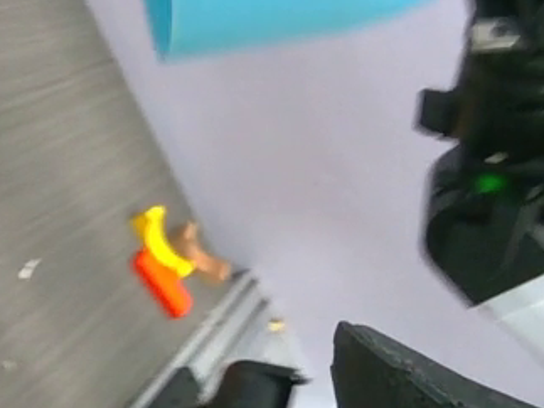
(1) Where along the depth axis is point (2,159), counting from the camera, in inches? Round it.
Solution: 24 inches
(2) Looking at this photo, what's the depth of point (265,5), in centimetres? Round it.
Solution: 17 centimetres
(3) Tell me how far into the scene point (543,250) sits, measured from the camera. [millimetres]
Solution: 423 millimetres
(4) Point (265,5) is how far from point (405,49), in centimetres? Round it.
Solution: 61 centimetres
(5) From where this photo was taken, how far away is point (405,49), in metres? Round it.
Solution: 0.76 metres
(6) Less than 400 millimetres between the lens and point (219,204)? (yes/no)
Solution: No
